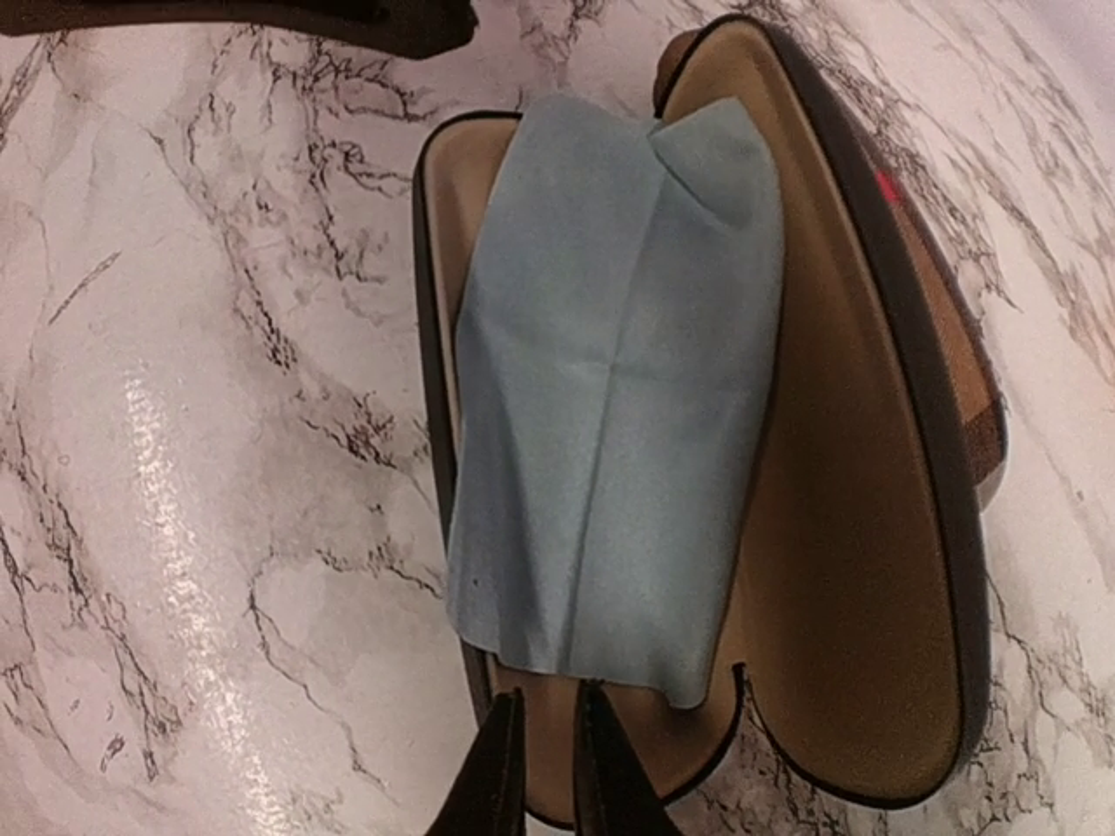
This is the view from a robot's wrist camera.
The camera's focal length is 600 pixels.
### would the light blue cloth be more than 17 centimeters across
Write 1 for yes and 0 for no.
0

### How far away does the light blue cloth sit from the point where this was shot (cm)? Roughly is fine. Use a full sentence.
From the lens, the light blue cloth is about 13 centimeters away.

